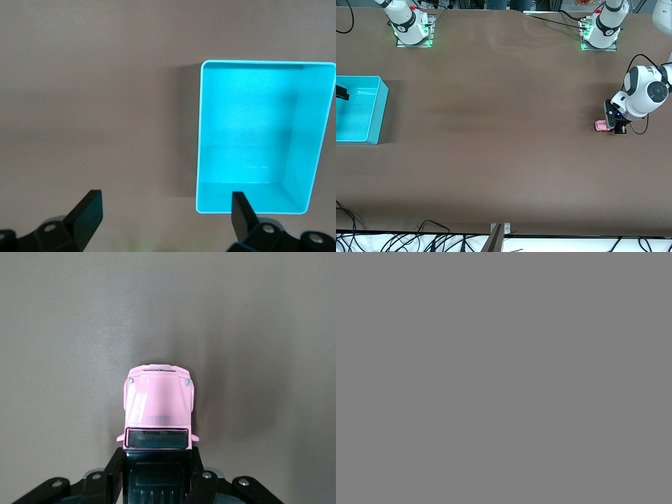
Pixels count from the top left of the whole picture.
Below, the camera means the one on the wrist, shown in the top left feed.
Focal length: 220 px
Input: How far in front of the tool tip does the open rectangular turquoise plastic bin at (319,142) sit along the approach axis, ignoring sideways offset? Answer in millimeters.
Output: Approximately 255 millimetres
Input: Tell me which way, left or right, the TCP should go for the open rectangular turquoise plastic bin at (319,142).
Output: Right
